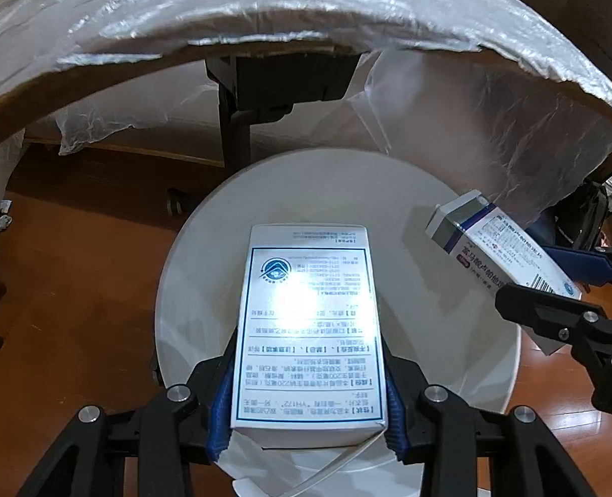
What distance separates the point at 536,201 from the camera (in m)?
0.363

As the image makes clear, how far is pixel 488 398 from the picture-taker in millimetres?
193

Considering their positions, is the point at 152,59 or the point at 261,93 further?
the point at 261,93

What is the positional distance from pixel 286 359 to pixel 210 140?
0.754m

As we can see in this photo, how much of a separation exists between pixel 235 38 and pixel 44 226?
128.4 centimetres

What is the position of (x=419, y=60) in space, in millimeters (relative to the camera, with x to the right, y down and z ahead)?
(225, -381, 506)

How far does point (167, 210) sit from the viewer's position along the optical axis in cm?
96.2

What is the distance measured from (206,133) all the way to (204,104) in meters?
0.095

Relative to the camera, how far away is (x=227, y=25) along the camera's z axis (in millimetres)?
66

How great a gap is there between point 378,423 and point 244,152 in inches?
24.34

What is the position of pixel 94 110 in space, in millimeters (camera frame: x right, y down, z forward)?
(-418, -281, 463)

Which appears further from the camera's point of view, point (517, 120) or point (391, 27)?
point (517, 120)

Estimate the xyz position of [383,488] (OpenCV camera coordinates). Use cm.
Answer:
(5.2, 15.9, 15.5)

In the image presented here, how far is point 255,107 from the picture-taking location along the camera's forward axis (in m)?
0.181

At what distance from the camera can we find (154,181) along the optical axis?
1.000 meters

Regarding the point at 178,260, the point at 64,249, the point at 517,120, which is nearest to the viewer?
the point at 178,260

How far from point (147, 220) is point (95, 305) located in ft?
1.094

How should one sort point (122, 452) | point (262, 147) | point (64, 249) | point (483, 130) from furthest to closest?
point (64, 249) → point (262, 147) → point (483, 130) → point (122, 452)

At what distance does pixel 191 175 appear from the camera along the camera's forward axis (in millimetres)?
1015

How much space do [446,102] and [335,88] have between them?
42.9 centimetres

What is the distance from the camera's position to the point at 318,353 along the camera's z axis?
8.6cm

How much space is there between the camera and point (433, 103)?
0.530 m

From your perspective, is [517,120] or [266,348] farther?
[517,120]
